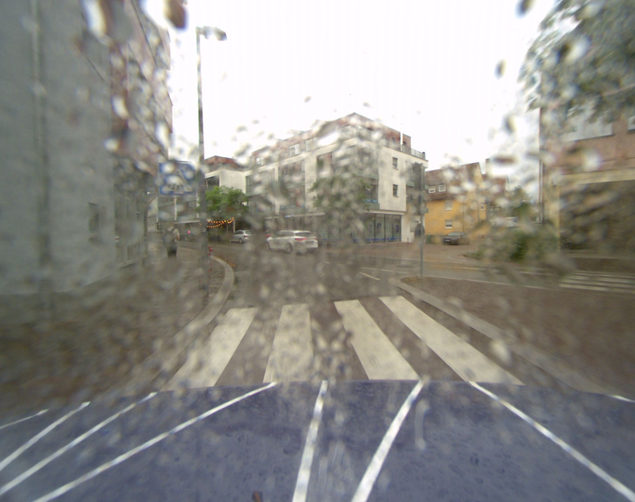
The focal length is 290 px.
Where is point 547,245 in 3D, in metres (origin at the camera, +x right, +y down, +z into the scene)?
(9.30, -0.22, 11.23)

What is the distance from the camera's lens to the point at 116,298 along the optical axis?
7.18m

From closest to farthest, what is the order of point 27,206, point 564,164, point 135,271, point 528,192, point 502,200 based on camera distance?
1. point 27,206
2. point 135,271
3. point 564,164
4. point 528,192
5. point 502,200

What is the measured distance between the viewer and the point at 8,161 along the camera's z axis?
15.0 feet

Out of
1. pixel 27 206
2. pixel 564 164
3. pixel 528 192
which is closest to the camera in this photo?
pixel 27 206

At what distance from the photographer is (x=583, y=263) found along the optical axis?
10763mm

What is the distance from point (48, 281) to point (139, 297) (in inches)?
99.1

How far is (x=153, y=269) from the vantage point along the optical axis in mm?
12136

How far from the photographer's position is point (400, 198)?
30.9 metres

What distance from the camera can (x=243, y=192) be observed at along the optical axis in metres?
34.0

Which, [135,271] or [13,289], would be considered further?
[135,271]

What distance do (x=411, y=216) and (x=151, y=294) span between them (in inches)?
1207

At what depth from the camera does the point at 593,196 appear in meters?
15.3

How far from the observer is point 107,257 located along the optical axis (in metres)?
6.83

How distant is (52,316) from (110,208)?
3.05 meters

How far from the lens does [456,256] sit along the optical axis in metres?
15.4

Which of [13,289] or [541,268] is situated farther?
[541,268]

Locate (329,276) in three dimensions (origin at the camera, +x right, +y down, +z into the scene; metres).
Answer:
(0.45, 0.85, 9.85)

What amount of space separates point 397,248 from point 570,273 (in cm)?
1458

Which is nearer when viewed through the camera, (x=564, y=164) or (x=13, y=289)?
(x=13, y=289)

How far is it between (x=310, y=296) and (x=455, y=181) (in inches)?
1680

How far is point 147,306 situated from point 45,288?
1.87m

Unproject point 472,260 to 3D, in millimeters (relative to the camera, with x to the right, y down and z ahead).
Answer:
(7325, 416, 13292)
